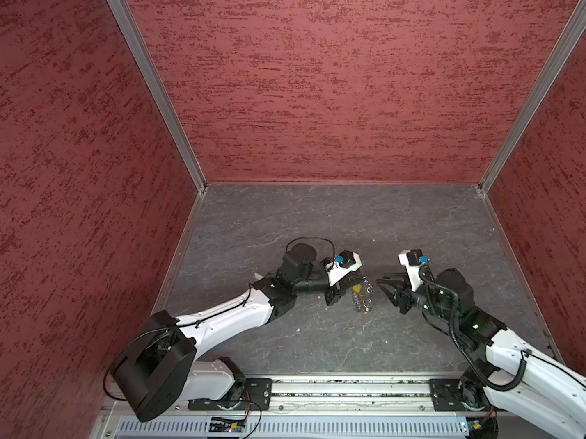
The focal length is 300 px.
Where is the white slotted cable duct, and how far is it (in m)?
(181, 429), 0.711 m
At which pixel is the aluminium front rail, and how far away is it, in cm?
(410, 396), 76.4 cm
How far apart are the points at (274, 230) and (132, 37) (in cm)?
69.9
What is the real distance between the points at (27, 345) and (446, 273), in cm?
82.1
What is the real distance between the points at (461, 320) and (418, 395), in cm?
29.1
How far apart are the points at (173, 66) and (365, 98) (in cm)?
59.8
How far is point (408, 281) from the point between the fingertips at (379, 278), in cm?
10.3
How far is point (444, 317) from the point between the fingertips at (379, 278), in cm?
18.5
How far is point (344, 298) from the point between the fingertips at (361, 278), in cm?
18.6
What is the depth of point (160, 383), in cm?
41.0
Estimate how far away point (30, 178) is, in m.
0.558
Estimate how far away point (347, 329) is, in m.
0.863
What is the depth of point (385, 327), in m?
0.869
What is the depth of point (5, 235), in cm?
51.4
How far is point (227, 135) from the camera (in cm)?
108.6
